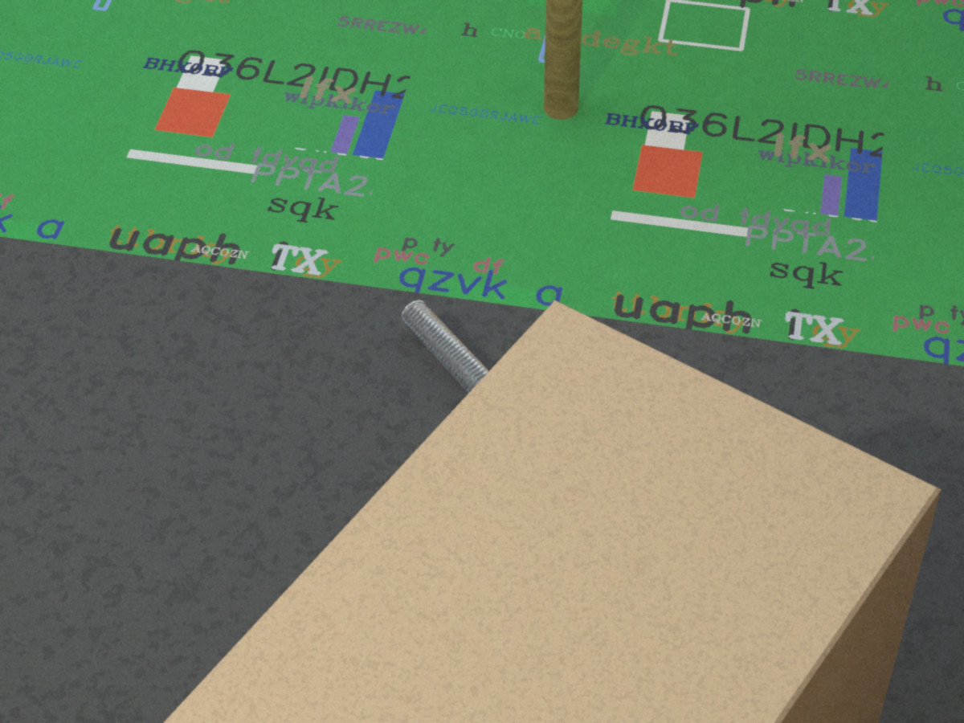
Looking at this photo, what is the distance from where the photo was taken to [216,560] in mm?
478

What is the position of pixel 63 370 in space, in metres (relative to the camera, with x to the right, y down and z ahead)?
(-0.110, 0.002, 0.520)

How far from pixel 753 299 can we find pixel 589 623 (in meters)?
1.098

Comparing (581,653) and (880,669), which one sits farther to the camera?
(880,669)

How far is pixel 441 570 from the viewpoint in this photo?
1.202 ft

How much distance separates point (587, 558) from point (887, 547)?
5.6 centimetres

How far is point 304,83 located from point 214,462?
1.135 m

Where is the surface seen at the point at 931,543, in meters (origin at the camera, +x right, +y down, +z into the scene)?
(0.109, 0.044, 0.481)

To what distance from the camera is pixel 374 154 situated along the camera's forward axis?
154.5cm

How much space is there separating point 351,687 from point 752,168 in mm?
1223

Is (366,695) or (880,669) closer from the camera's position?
(366,695)

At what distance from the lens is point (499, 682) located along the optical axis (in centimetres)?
35.0

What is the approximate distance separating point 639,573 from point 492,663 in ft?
0.110

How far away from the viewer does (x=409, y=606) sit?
1.184 ft

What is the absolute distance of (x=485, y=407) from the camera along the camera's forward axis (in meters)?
0.393

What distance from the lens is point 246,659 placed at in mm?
354

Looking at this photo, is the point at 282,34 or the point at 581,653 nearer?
the point at 581,653

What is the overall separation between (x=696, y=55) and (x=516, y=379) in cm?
126.3

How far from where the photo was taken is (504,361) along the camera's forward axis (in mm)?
401

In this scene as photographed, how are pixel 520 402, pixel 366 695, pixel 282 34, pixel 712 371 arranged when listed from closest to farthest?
pixel 366 695, pixel 520 402, pixel 712 371, pixel 282 34

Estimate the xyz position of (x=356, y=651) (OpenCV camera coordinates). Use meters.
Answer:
(-0.023, 0.052, 0.355)

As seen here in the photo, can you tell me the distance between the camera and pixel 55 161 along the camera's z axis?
5.059ft

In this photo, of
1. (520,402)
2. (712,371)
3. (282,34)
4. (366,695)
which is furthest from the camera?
(282,34)
